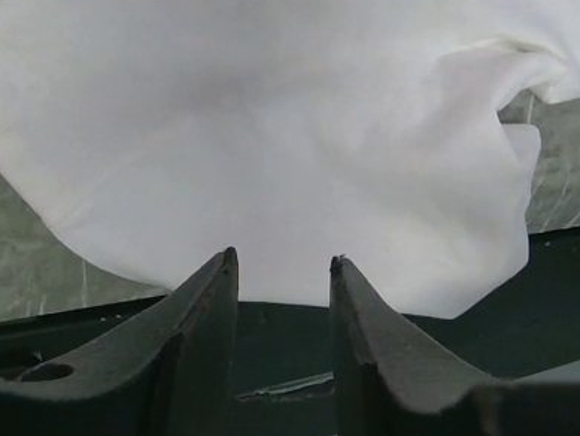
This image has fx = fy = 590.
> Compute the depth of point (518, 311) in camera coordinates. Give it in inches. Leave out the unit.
14.8
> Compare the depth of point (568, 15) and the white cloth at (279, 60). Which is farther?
point (568, 15)
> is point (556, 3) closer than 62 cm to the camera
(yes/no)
Yes
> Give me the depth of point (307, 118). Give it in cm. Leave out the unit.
25.4
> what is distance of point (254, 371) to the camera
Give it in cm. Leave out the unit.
31.2
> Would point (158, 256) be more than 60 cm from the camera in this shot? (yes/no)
No
